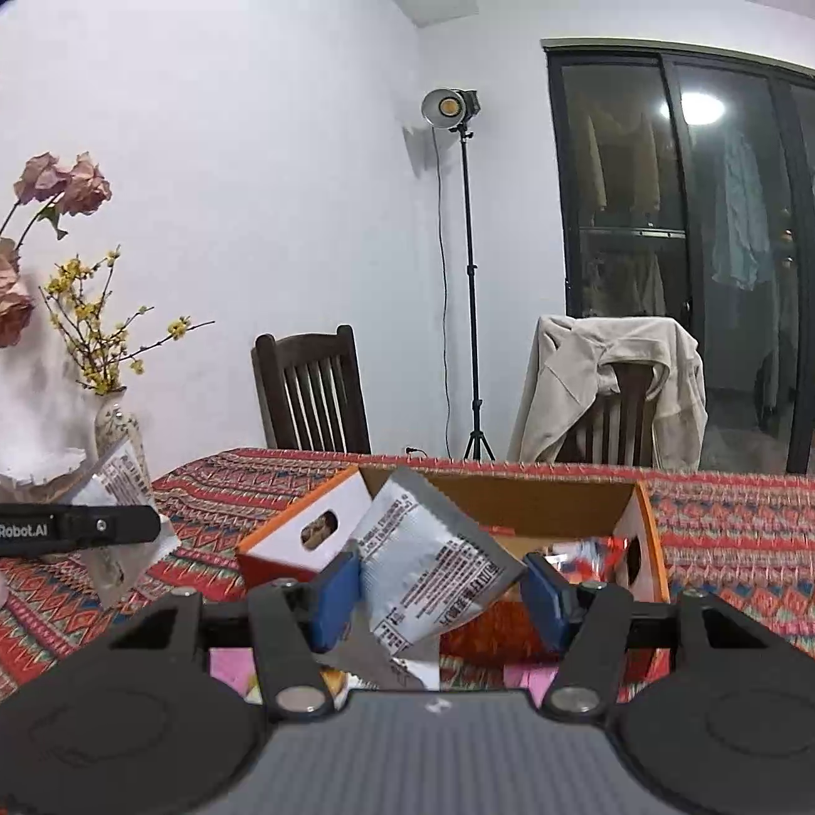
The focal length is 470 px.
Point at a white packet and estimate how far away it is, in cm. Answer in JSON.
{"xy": [433, 570], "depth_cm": 13.2}
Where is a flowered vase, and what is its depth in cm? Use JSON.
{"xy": [116, 422], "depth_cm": 51.1}
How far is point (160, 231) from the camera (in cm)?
66.9
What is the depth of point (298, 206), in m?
1.048
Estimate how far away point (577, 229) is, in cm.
181.8
